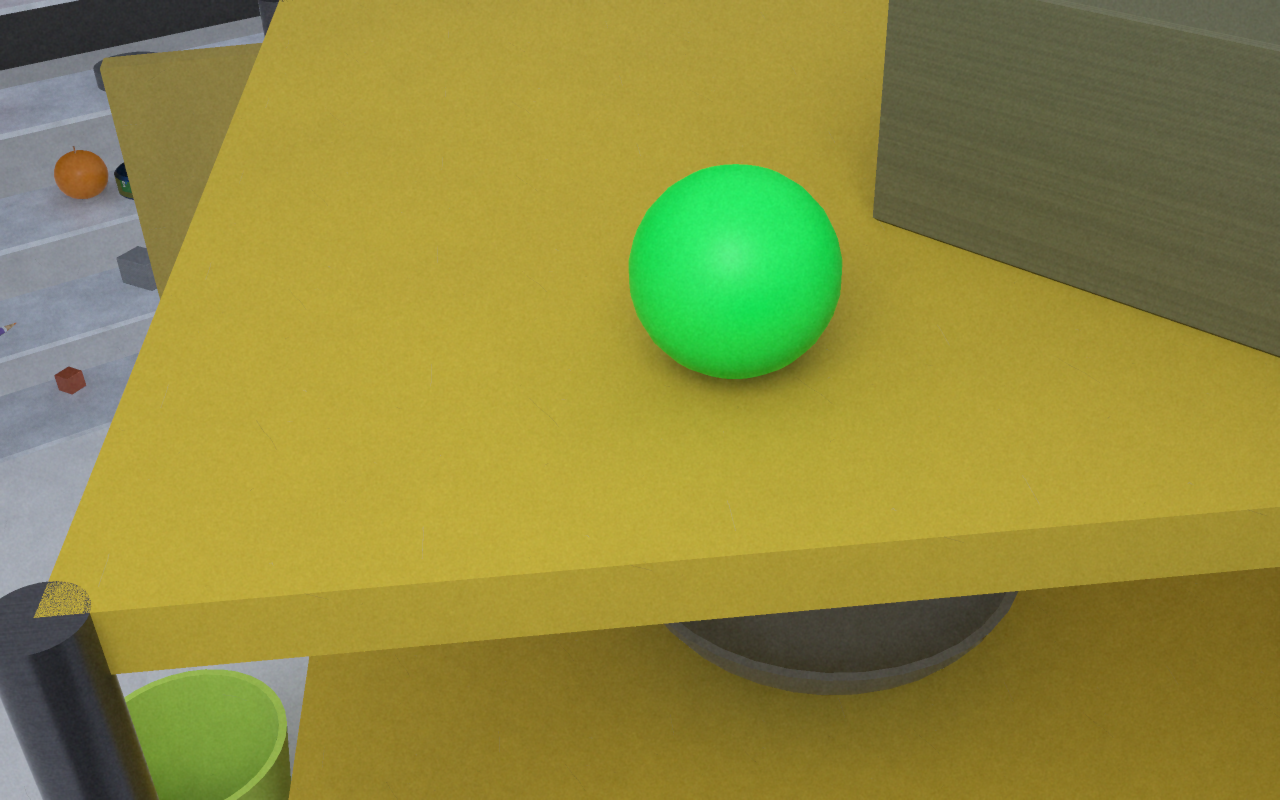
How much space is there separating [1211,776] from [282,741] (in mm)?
319

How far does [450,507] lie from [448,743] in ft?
0.612

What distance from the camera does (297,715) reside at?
635 millimetres

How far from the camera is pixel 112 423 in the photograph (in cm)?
25.0

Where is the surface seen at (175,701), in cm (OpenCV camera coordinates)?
(-18.4, 11.9, 53.1)

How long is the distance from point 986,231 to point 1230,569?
94mm

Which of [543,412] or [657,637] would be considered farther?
[657,637]

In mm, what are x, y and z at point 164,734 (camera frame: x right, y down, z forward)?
(-189, 133, 534)

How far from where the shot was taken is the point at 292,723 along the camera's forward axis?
63.1 cm

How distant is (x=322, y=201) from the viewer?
32.8 centimetres

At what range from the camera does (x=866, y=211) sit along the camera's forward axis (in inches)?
12.40

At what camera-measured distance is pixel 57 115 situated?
1756 millimetres

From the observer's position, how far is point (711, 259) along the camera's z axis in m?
0.231

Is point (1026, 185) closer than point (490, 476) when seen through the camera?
No

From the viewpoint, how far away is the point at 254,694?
0.526m

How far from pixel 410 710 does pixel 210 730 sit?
0.178m

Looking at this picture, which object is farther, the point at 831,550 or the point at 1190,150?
the point at 1190,150
